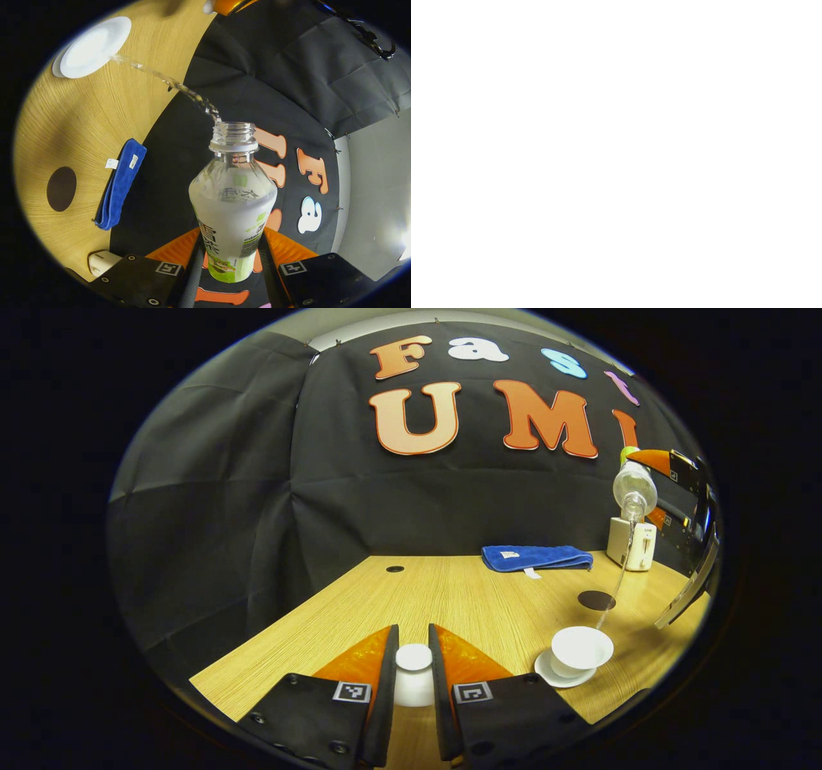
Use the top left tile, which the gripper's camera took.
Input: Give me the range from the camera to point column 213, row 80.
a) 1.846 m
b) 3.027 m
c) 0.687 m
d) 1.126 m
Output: c)
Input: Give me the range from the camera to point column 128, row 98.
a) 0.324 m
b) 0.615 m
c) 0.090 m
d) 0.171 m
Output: a)
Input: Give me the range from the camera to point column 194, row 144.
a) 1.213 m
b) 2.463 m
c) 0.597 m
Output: c)
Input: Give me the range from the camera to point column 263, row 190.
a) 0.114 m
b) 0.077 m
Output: b)
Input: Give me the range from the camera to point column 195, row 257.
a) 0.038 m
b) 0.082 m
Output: b)
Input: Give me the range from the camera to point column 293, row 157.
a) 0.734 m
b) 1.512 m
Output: a)
